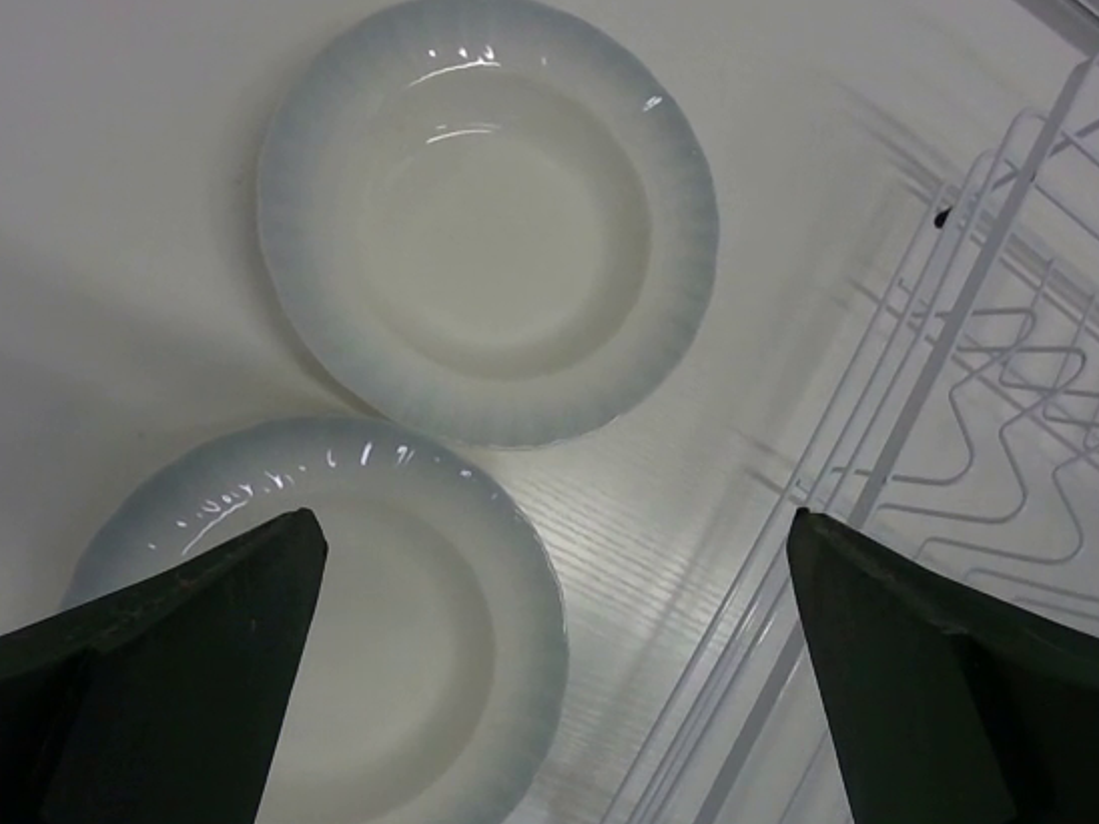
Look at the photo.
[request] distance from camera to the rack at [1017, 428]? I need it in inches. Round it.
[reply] Its depth is about 16 in.
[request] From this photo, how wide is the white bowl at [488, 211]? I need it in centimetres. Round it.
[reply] Probably around 18 cm.
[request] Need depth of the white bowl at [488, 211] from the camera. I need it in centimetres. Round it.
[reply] That's 33 cm.
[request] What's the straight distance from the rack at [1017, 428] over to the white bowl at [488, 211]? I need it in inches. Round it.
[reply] ~12 in
